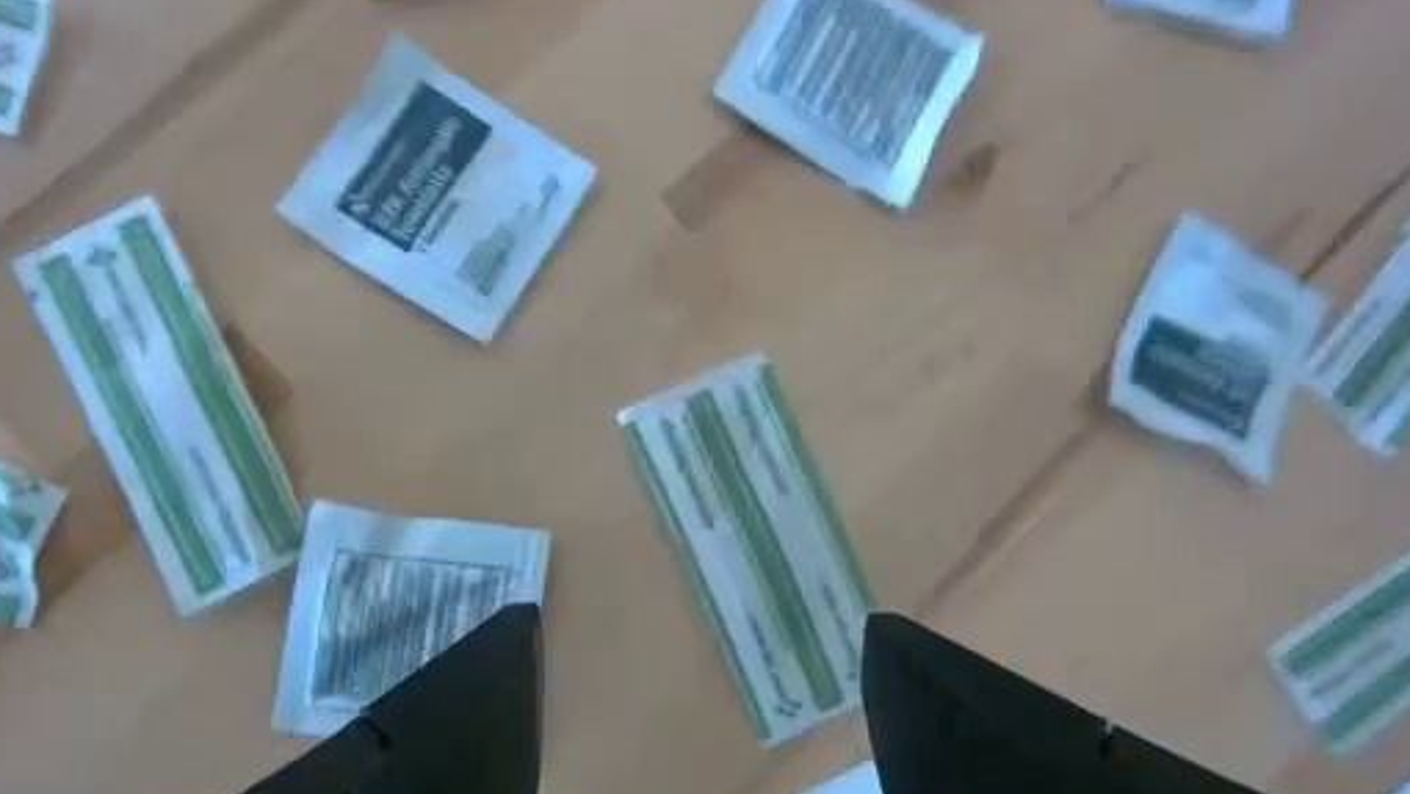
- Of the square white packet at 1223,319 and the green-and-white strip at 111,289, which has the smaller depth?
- the green-and-white strip
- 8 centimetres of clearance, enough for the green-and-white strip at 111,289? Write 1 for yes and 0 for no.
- 1
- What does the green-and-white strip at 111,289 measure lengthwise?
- 8.9 centimetres
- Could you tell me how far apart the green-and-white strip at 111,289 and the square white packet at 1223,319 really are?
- 27.6 centimetres
